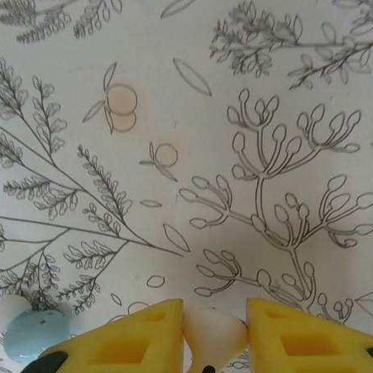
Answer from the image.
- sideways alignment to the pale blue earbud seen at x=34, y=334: Left 5.8 centimeters.
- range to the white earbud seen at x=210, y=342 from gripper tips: 0.8 centimeters.
